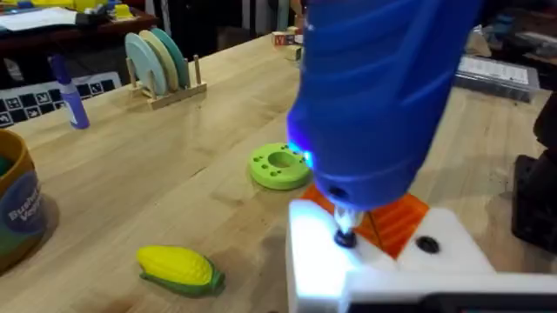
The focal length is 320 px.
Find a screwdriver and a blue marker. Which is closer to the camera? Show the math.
Screwdriver: pixel (382, 96), depth ≈ 10.2 cm
Blue marker: pixel (70, 94), depth ≈ 49.5 cm
Depths: 10.2 < 49.5
Answer: screwdriver
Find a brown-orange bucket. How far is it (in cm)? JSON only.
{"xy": [16, 213], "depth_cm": 29.2}
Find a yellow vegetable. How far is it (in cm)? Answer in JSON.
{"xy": [178, 266], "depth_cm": 29.5}
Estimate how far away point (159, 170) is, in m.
0.445
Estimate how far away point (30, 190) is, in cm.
30.7
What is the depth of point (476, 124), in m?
0.606
